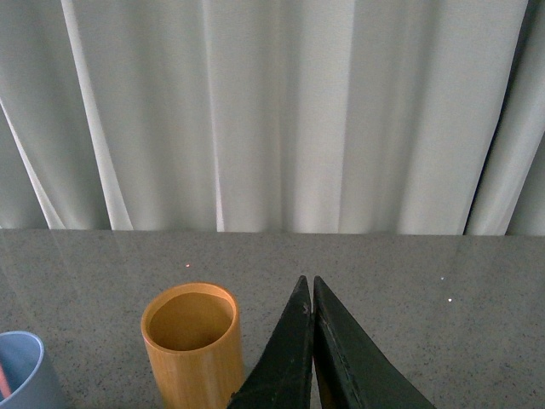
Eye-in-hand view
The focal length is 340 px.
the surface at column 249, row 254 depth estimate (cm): 57.4
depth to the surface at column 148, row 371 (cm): 38.7
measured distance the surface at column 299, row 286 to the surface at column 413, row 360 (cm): 37.5
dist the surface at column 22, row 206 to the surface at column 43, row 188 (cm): 9.0
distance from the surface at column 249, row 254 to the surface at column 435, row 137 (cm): 35.4
